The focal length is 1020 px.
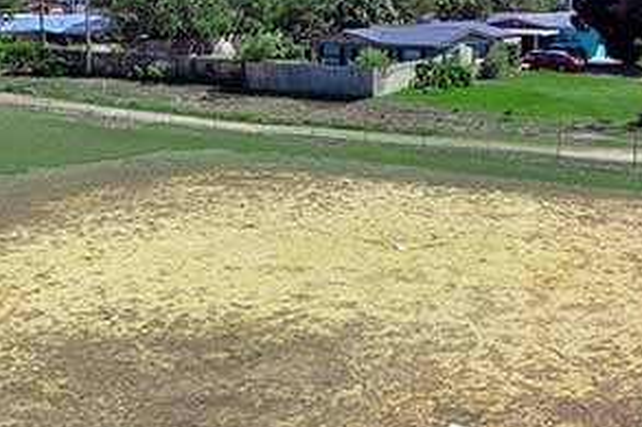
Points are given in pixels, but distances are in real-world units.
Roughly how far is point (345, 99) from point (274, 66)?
5.59 m

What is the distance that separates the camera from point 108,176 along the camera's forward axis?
3330 cm

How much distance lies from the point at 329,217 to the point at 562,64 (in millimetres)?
45079

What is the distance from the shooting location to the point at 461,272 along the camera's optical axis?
882 inches

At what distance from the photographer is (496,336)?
60.6 feet

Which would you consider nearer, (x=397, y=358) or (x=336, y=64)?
(x=397, y=358)

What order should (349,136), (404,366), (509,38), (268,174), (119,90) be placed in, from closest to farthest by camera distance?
(404,366) → (268,174) → (349,136) → (119,90) → (509,38)

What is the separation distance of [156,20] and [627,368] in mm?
57205

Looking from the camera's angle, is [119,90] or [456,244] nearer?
[456,244]

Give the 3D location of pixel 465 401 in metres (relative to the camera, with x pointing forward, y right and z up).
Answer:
(15.57, 2.20, -2.88)

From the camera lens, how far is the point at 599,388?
16.1 metres

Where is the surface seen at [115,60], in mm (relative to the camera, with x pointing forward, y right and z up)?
(64419, -13159, 9793)

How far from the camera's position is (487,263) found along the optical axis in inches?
911

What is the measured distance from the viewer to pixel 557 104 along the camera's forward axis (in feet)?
174

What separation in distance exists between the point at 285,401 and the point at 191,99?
134 ft

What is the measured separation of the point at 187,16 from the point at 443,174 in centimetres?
3954

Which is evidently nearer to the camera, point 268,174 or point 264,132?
point 268,174

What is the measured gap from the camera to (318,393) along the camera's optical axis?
1581 cm

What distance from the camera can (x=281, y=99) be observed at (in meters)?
54.7

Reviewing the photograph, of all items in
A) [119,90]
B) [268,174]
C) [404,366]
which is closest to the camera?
[404,366]

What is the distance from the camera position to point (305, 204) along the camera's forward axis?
95.0 ft

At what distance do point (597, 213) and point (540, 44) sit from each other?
5279 centimetres

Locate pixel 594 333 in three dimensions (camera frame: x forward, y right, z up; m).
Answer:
(18.65, 4.95, -2.19)
